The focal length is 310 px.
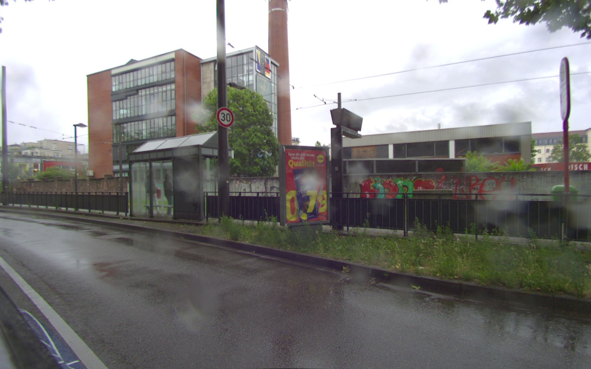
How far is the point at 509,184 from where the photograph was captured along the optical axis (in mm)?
15245

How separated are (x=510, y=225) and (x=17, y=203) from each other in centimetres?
2713

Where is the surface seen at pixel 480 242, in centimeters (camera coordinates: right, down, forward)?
(385, 117, 622)

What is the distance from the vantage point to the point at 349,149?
24418mm

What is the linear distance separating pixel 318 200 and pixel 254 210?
2.58 m

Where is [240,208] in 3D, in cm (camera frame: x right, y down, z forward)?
(-155, 76, 954)

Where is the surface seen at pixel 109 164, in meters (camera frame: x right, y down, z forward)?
(-26.01, -2.58, 43.98)

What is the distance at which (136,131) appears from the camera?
41.3m

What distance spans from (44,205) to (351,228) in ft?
63.3

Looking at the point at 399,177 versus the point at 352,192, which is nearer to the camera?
the point at 352,192

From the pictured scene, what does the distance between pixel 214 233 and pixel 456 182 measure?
42.2ft

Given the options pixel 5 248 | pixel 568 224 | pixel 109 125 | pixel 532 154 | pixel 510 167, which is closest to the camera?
pixel 568 224

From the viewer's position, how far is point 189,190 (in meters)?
10.8

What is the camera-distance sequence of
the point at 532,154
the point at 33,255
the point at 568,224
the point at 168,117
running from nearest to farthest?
the point at 568,224 → the point at 33,255 → the point at 532,154 → the point at 168,117

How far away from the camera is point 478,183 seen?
50.9 ft

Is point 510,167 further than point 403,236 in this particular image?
Yes

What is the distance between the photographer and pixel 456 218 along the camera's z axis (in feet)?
21.7

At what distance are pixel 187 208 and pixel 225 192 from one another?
38.1 feet

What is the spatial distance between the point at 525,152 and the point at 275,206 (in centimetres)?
1866

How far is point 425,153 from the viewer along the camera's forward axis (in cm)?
2198

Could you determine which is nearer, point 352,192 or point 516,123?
point 352,192

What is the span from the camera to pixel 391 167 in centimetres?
1688

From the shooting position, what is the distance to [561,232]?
581cm
